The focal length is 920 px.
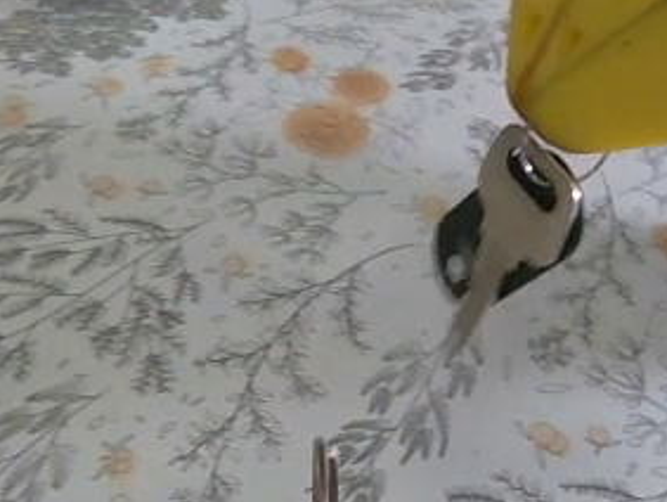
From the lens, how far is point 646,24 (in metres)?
0.131

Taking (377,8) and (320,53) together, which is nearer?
(320,53)

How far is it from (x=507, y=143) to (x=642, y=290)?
0.248m

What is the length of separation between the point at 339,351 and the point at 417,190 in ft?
0.323

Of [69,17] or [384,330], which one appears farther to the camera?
[69,17]

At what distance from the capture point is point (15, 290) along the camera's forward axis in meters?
0.338

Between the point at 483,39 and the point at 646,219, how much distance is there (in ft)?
0.471

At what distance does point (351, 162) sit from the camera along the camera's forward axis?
41.5 centimetres

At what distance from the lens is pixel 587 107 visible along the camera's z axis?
14.6 cm

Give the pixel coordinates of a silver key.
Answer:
[502,230]

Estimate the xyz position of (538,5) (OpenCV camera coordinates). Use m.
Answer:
(0.034, -0.041, 0.155)

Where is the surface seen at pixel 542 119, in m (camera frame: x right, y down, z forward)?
(0.034, -0.021, 0.151)

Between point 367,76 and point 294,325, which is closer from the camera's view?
point 294,325

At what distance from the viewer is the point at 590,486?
0.315 m

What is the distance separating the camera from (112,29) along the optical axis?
1.512ft

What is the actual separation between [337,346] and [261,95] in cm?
15.1

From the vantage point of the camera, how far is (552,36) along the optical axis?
149 millimetres

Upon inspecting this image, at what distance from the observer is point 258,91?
0.441 meters
